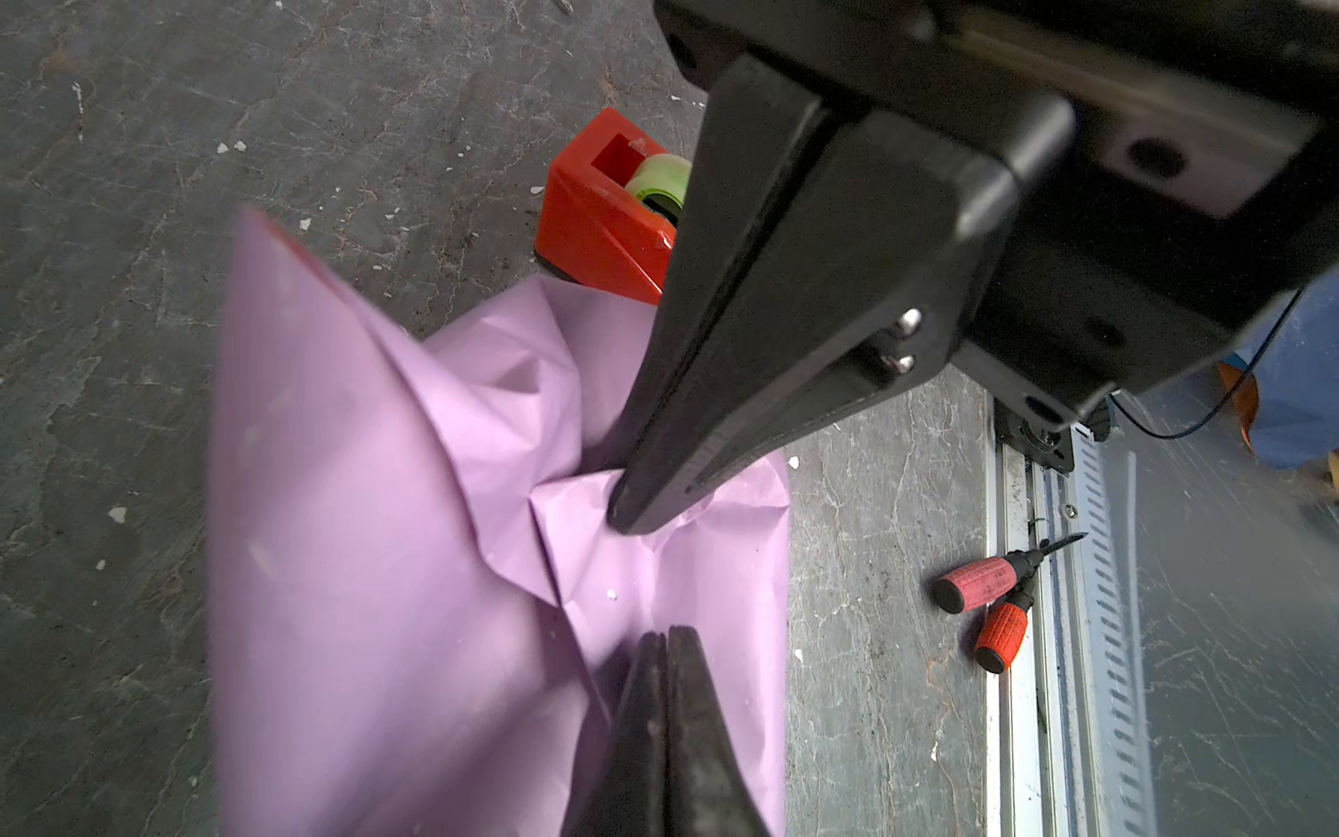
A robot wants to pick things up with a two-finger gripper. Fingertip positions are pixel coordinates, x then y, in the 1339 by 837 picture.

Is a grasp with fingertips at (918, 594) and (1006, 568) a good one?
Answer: Yes

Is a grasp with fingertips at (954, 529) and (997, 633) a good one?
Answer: No

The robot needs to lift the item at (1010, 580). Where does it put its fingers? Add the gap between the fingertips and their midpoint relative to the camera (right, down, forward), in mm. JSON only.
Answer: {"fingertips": [[925, 618], [1001, 552]], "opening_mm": 88, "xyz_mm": [187, 109, 295]}

